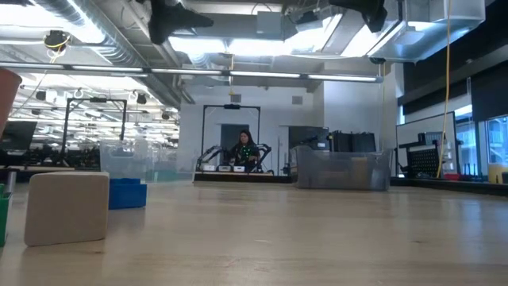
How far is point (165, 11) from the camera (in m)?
0.389
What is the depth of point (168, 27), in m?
0.383
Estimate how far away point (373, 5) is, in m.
0.405
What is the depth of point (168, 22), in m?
0.377
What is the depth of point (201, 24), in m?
0.381
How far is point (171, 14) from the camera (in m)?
0.382
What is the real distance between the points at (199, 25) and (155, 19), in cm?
6.7
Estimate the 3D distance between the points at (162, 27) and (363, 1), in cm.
31.4
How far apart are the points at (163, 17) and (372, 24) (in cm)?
33.8
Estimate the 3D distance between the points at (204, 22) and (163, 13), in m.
0.065
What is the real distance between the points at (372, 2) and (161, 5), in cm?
32.4
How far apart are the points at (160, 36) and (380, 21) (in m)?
0.359
